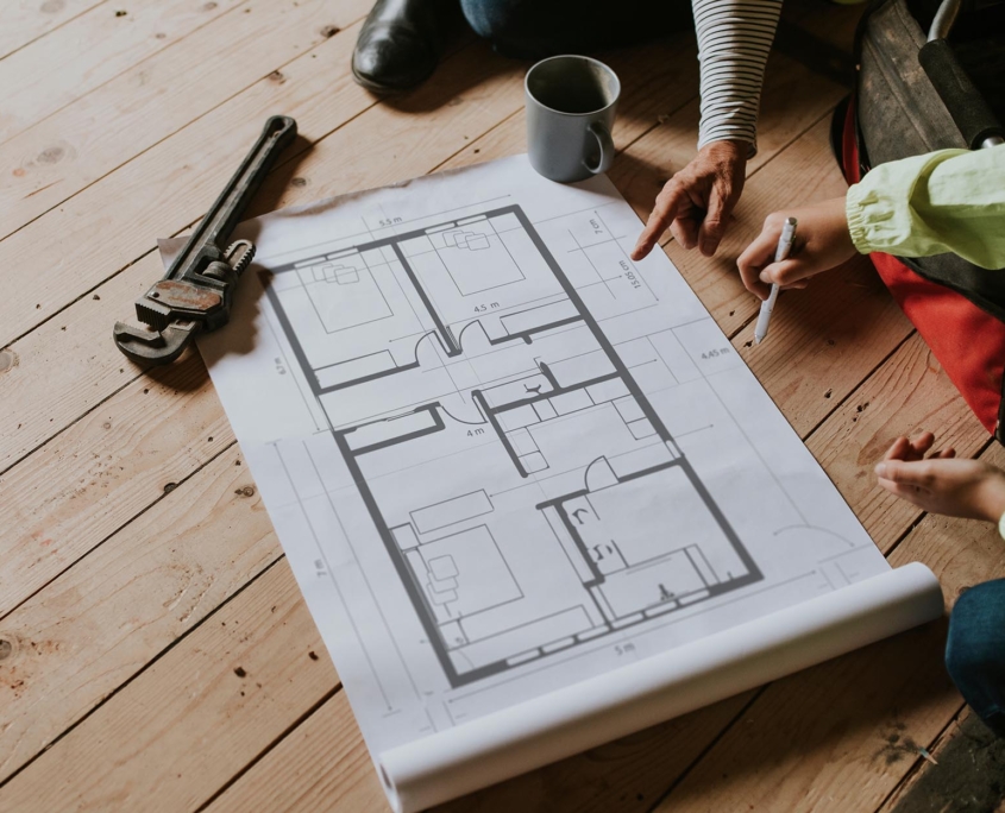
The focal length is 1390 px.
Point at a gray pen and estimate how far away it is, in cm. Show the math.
Pixel: (773, 294)
Opposite edges: (757, 344), (792, 218)
Size in pixels = √((792 − 757)² + (344 − 218)²) = 131 px
Physical size ≈ 10.6 cm
Distance = focal length × physical size ÷ size in pixels = 1390 × 10.6 ÷ 131 = 112.5 cm
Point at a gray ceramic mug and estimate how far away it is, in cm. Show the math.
Pixel: (570, 117)
Opposite edges: (569, 182), (572, 56)
Size in pixels = √((572 − 569)² + (182 − 56)²) = 126 px
Physical size ≈ 11.5 cm
Distance = focal length × physical size ÷ size in pixels = 1390 × 11.5 ÷ 126 = 126.9 cm
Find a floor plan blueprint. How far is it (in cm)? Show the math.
Pixel: (508, 447)
Opposite edges: (246, 281), (784, 609)
Size in pixels = √((784 − 246)² + (609 − 281)²) = 630 px
Physical size ≈ 49.8 cm
Distance = focal length × physical size ÷ size in pixels = 1390 × 49.8 ÷ 630 = 109.9 cm
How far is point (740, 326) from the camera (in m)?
1.193
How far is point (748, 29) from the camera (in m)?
1.235
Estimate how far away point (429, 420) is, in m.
1.113
